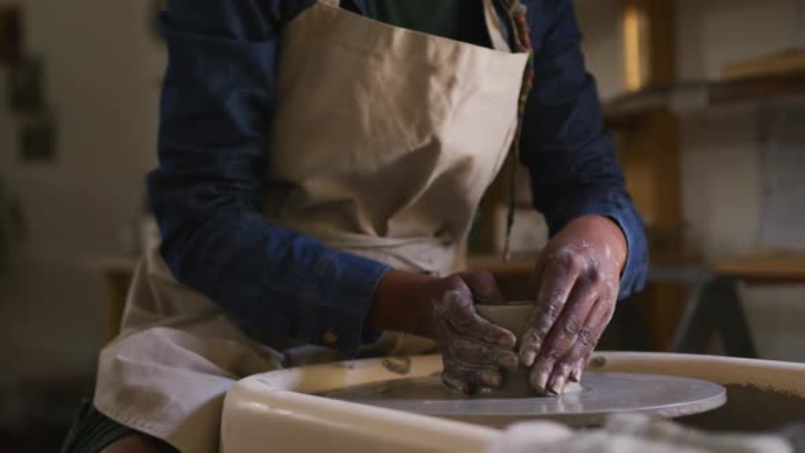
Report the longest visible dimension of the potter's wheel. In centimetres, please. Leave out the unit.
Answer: 32.0
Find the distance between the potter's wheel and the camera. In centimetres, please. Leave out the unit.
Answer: 109.6
